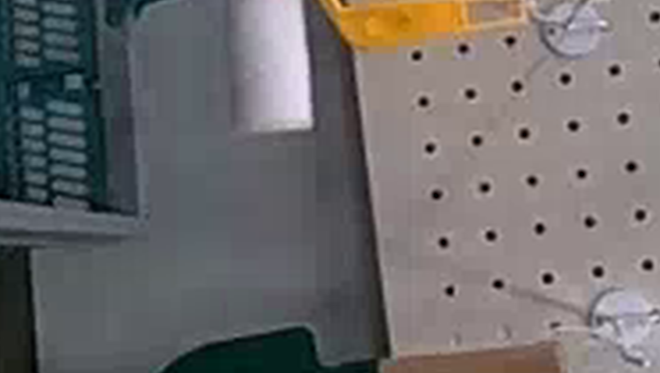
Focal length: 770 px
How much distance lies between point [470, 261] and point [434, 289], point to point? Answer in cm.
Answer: 2.8 cm
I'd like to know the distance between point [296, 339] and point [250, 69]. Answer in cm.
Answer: 13.9 cm
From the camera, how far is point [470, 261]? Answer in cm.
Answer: 46.3 cm
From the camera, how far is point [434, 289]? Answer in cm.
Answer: 46.7 cm
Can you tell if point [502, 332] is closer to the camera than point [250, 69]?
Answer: No
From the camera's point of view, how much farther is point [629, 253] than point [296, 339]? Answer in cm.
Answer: 5.9 cm
